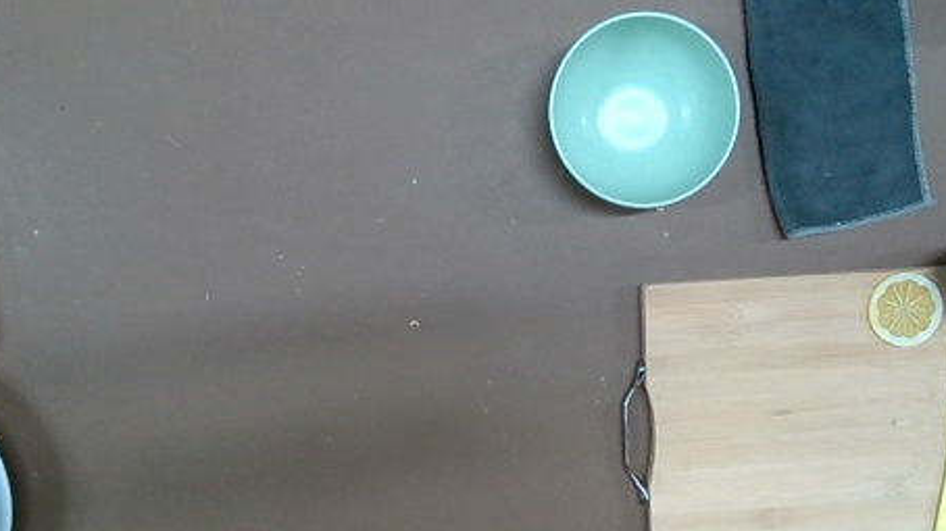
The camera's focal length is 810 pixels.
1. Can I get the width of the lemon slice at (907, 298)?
0.058 metres.
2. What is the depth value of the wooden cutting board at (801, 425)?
0.636 metres.
